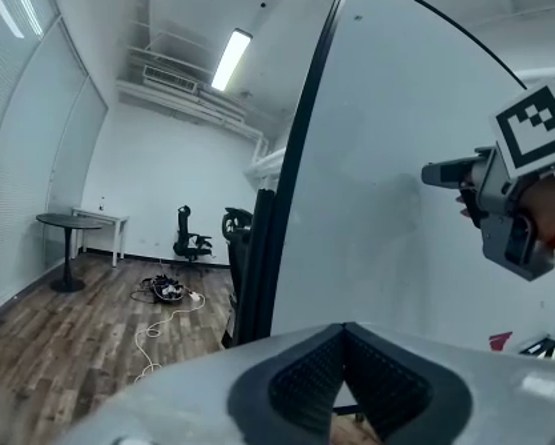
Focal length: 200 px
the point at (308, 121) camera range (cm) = 25
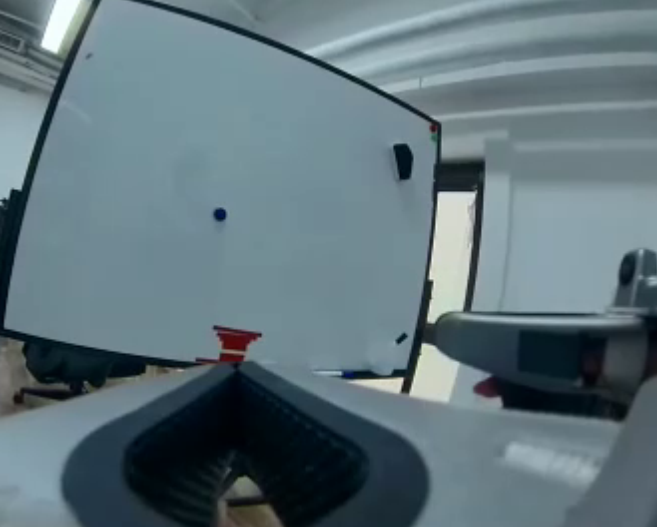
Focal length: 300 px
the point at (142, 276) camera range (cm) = 59
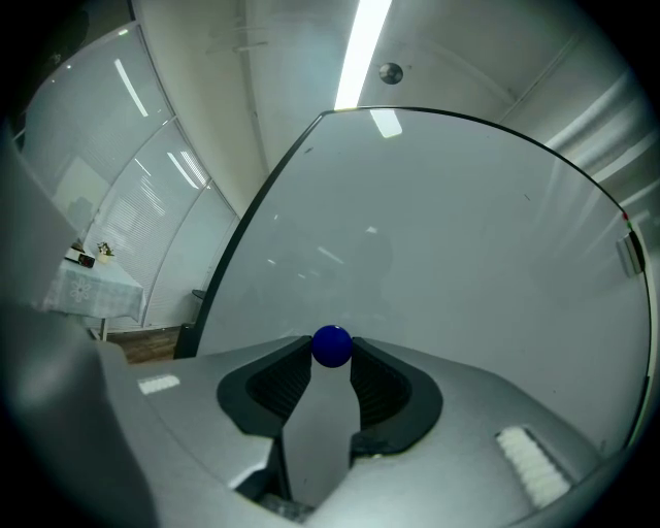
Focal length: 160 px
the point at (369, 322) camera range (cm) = 13
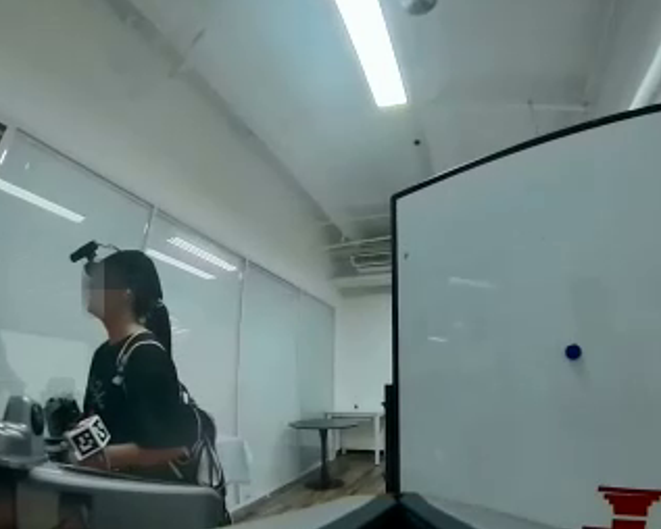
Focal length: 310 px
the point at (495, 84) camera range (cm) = 199
